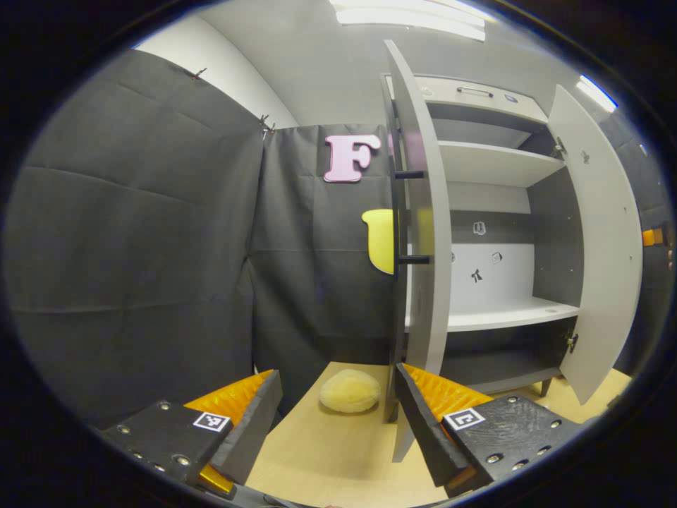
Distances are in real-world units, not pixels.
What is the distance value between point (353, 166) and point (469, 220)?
612 millimetres

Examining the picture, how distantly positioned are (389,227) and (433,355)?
76.6 cm

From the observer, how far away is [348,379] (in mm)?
589

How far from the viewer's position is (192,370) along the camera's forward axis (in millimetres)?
584

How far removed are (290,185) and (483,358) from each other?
1.148 m

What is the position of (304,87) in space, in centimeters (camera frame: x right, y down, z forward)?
(-37.1, -209.5, 182.0)

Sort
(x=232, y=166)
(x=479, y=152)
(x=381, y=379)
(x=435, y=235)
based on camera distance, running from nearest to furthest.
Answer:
(x=435, y=235)
(x=479, y=152)
(x=381, y=379)
(x=232, y=166)

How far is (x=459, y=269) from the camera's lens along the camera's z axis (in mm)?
684

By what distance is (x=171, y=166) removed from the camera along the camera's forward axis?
0.579 meters

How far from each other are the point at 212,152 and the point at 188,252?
0.498m

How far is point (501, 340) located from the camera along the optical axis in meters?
0.596

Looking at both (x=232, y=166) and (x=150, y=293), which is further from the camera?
(x=232, y=166)

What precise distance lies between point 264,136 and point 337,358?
143.4 cm

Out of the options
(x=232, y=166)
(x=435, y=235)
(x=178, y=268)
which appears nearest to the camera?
(x=435, y=235)

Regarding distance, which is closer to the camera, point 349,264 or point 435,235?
point 435,235

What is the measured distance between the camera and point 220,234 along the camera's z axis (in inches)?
32.62

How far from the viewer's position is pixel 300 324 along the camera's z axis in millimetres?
943

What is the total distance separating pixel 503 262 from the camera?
64.5cm

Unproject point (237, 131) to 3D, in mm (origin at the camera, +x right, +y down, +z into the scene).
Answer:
(-515, -714, 913)

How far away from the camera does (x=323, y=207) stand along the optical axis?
986 mm

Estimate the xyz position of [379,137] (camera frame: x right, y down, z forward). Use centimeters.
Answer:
(22.1, -70.3, 104.5)

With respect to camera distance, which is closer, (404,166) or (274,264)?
(404,166)

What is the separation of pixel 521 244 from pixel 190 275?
1201 mm
